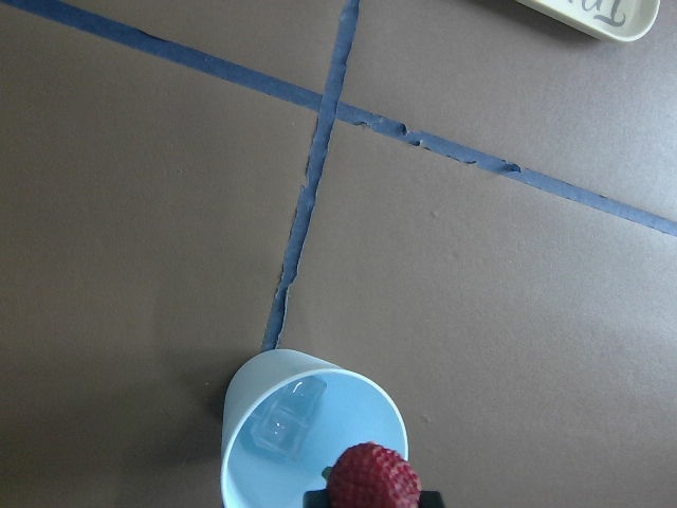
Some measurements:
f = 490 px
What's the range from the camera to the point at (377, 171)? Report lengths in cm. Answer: 28.6 cm
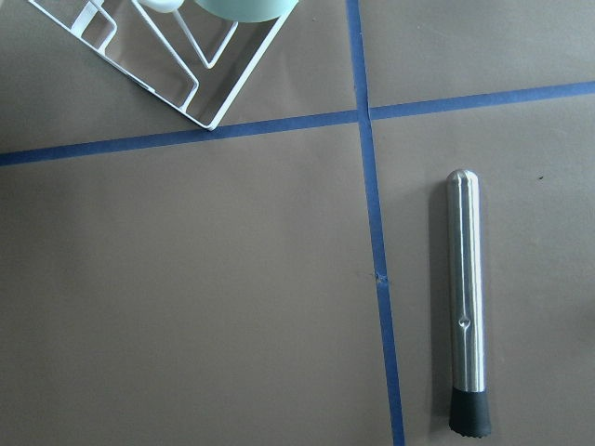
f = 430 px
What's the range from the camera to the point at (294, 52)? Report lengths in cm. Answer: 34.0 cm
